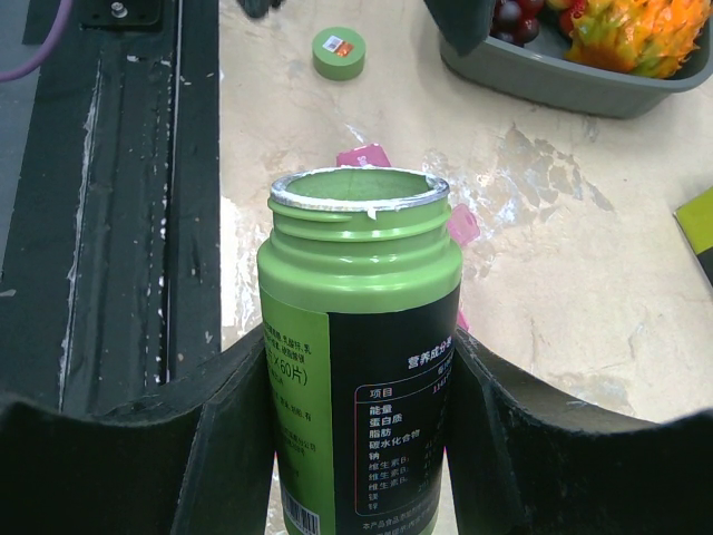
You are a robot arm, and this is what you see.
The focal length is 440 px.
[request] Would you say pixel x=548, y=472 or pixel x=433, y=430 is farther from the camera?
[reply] Pixel x=433, y=430
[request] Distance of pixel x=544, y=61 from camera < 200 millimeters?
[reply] No
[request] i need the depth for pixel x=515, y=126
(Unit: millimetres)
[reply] Approx. 408 millimeters
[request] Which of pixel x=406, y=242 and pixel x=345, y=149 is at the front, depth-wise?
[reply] Pixel x=406, y=242
